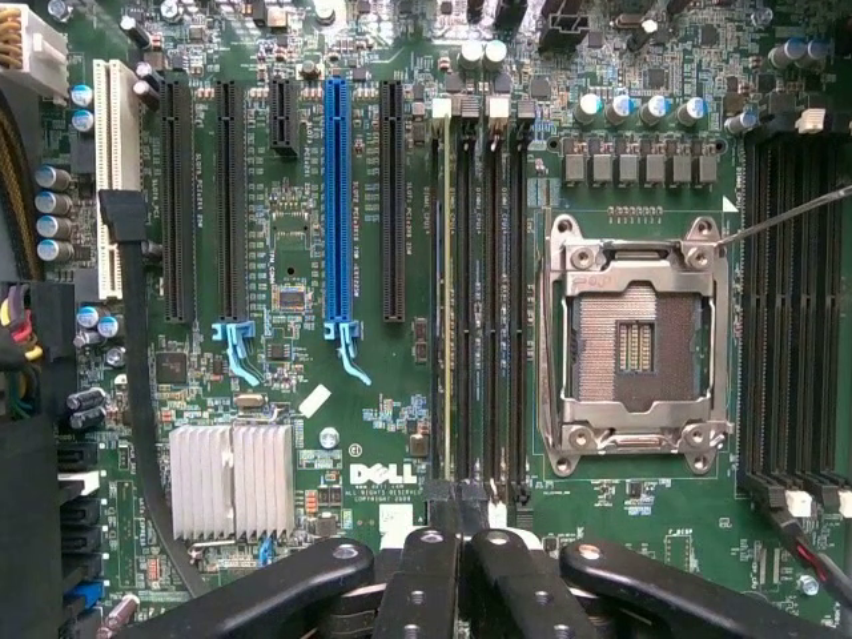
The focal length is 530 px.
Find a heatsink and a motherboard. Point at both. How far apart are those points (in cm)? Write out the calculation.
Heatsink: pixel (232, 471), depth ≈ 19.9 cm
Motherboard: pixel (439, 220), depth ≈ 20.3 cm
Gap across the image ≈ 12.5 cm
Depth gap = 20.3 − 19.9 = 0.4 cm
Straight-line distance = √(gap across the image² + depth gap²) = √(12.5² + 0.4²) = 12.5 cm
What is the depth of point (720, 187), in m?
0.206
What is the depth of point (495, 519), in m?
0.191
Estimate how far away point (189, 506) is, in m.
0.197
